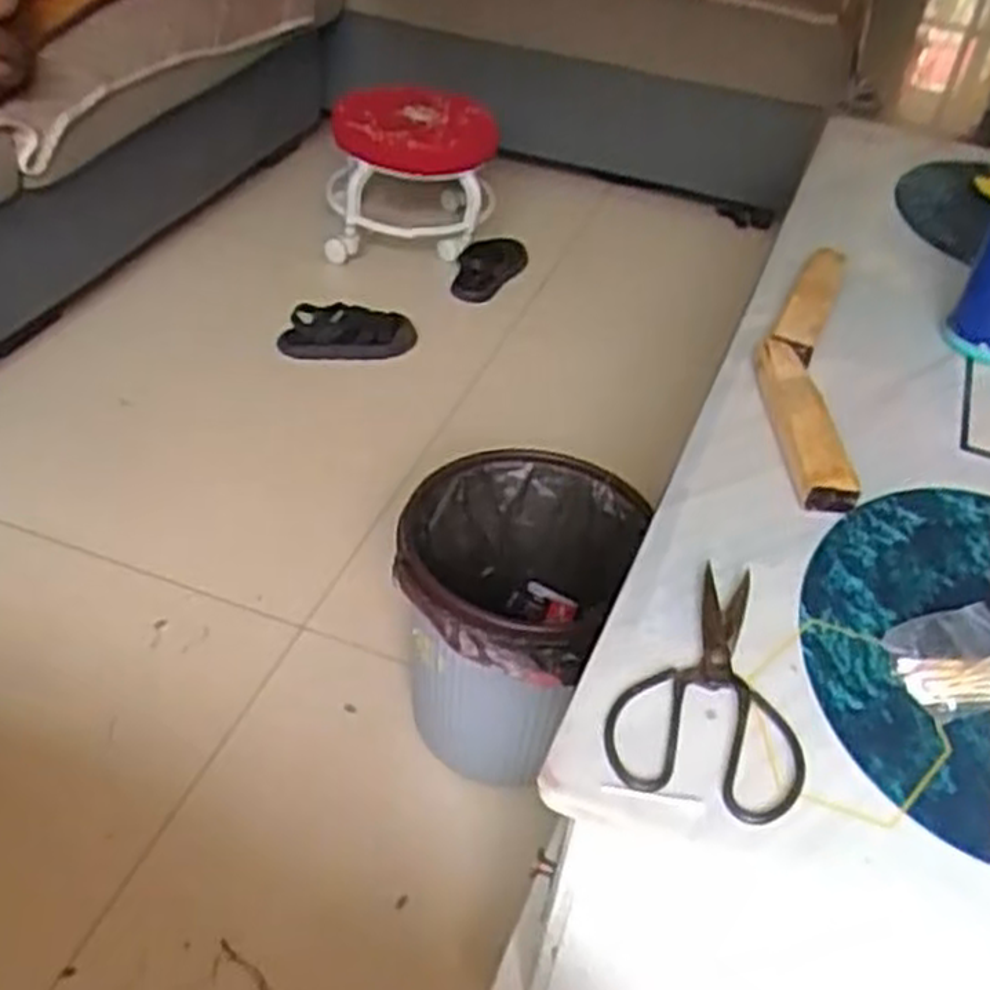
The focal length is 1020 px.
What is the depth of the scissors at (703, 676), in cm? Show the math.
Edges: (747, 569), (745, 823)
Actual size across the line of sight ~ 16.1 cm
Size in pixels = sqrt((747 - 745)**2 + (823 - 569)**2) = 254 px
Distance = focal length * actual size / size in pixels = 1020 * 16.1 / 254 = 64.7 cm
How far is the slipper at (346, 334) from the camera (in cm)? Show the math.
Edges: (279, 335), (417, 334)
Actual size across the line of sight ~ 21.2 cm
Size in pixels = sqrt((417 - 279)**2 + (335 - 334)**2) = 138 px
Distance = focal length * actual size / size in pixels = 1020 * 21.2 / 138 = 156.7 cm
